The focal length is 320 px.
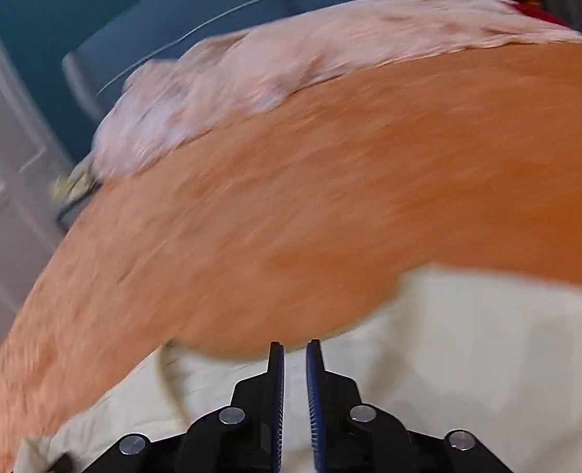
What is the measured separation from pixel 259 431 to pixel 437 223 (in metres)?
0.213

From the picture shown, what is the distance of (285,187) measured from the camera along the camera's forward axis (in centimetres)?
38.3

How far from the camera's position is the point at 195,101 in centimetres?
80.5

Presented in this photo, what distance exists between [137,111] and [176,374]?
92.9 centimetres

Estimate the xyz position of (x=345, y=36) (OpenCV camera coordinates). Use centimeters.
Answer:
(14.6, -55.8, 75.6)

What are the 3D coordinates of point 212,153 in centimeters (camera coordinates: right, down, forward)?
(-16.2, -17.5, 63.9)

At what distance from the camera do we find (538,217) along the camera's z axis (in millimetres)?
194

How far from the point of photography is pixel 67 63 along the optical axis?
103.3 centimetres

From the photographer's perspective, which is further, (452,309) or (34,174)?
(34,174)

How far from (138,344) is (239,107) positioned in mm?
660

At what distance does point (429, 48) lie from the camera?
2.320ft

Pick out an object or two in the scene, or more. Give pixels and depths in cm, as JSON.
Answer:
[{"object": "cream garment", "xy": [523, 366], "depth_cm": 10.7}]

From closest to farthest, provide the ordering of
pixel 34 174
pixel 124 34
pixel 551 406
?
1. pixel 551 406
2. pixel 124 34
3. pixel 34 174

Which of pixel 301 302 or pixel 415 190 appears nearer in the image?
pixel 301 302

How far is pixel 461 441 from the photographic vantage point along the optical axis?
0.189ft

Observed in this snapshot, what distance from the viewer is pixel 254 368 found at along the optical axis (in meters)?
0.196

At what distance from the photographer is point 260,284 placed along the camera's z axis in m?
0.264

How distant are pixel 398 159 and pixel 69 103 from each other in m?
1.701
